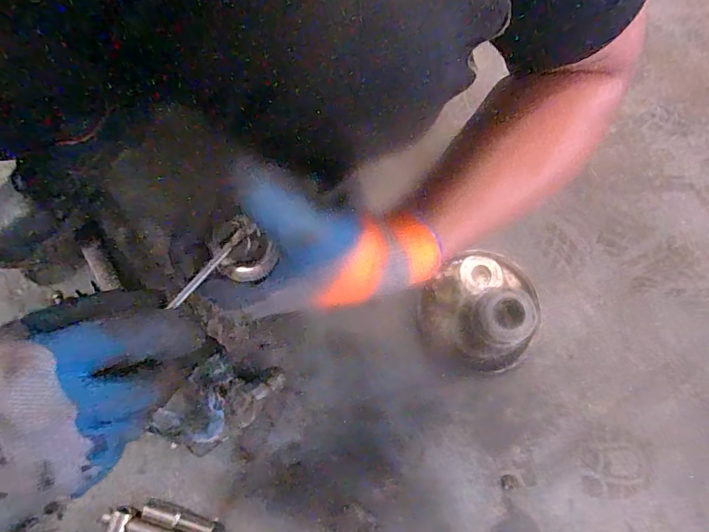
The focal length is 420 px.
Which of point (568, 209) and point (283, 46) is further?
point (568, 209)

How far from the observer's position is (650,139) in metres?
0.67

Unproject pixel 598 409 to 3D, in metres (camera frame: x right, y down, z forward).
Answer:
(0.306, 0.180, 0.528)

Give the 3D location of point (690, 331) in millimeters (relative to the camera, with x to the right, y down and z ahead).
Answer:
(445, 87, 556)

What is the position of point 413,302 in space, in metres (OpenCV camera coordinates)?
(0.077, 0.048, 0.550)

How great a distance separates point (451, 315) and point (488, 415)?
130mm

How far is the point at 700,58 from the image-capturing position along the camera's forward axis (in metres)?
0.71

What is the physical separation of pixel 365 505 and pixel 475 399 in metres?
0.18

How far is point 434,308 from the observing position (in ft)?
1.80

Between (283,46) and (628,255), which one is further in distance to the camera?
(628,255)

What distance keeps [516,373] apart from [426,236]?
0.35 metres

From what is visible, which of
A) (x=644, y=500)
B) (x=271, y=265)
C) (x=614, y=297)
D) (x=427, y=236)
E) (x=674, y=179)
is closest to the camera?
(x=271, y=265)

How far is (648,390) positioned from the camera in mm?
533

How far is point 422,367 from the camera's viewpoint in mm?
534

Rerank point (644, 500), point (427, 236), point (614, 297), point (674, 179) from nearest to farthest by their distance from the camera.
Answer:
point (427, 236) → point (644, 500) → point (614, 297) → point (674, 179)

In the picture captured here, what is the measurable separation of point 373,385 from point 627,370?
0.33 meters

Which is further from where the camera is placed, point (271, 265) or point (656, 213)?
point (656, 213)

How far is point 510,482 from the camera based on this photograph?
503 millimetres

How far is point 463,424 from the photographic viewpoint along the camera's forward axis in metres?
0.52

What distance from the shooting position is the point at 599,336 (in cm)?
55.4

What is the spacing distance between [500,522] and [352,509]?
0.17 metres

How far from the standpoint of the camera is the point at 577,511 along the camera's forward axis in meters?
0.50

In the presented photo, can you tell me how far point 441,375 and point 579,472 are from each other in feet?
0.65
